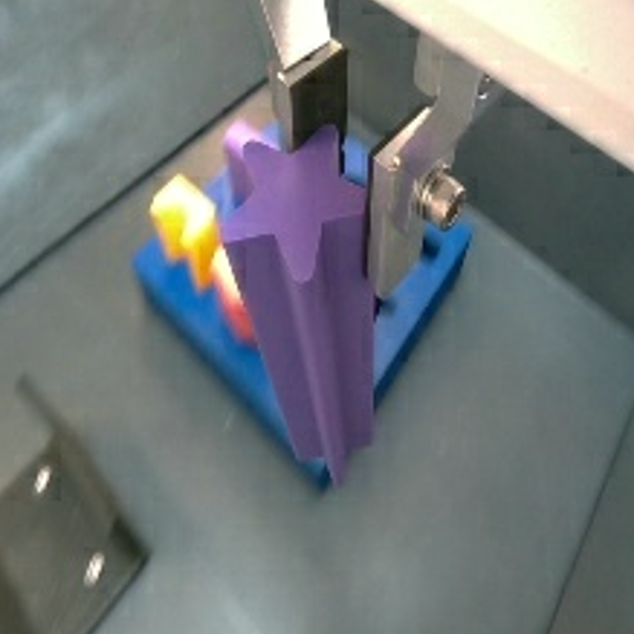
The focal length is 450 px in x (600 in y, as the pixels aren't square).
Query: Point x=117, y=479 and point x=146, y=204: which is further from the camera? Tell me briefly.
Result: My answer is point x=146, y=204.
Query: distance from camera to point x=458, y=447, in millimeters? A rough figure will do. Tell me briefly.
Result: I'd say 390 millimeters.
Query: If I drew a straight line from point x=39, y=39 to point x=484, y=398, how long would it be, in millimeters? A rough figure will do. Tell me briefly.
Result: 522 millimeters
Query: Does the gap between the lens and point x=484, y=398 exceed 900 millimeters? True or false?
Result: False.
